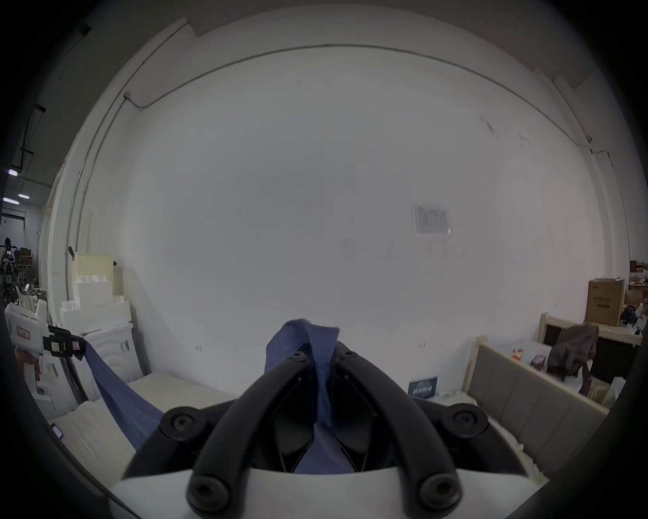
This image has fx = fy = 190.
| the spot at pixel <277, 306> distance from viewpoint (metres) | 0.910 |
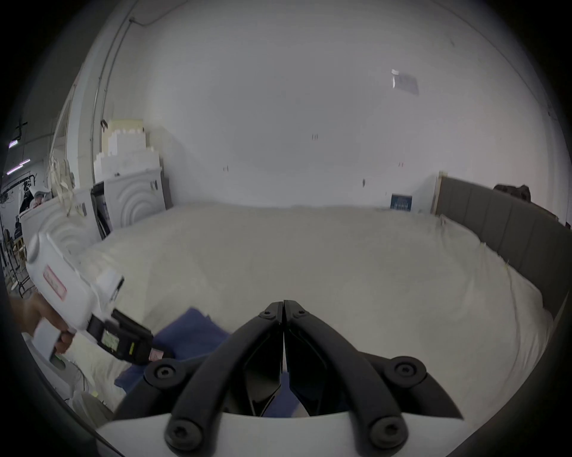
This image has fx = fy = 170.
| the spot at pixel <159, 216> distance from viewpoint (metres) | 0.901 |
